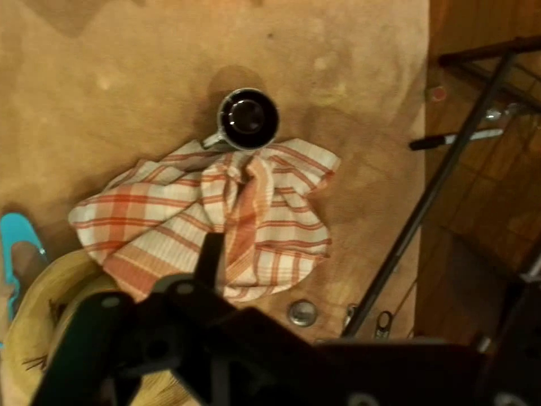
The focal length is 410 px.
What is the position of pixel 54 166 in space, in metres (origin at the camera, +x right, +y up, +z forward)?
(-0.296, 0.050, 0.556)

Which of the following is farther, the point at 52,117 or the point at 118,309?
the point at 52,117

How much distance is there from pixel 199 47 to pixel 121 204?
0.741 feet

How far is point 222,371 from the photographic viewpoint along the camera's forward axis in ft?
0.32

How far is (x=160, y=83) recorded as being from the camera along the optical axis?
542mm

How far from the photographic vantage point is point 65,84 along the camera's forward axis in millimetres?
530

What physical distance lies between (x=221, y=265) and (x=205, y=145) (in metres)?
0.43

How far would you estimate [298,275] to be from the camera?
572 mm

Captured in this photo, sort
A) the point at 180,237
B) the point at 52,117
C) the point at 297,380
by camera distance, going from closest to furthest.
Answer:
the point at 297,380 → the point at 180,237 → the point at 52,117

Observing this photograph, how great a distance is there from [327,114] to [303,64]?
75 millimetres

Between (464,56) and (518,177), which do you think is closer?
(464,56)

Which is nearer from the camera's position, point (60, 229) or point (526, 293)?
point (526, 293)

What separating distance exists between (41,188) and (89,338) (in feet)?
1.79

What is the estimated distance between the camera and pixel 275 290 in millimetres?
568

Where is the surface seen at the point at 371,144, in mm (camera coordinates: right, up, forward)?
(144, 84, 595)

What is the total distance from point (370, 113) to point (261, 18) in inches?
7.70

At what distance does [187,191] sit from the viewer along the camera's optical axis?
50.5 cm

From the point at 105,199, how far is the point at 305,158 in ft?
0.84

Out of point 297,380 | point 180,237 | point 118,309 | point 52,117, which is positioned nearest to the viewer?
point 297,380

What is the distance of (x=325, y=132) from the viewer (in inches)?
22.96

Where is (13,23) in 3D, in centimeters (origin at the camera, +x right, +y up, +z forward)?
(-31.9, 22.3, 50.4)

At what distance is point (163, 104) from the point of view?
549 millimetres

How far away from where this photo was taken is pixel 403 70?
0.57 meters
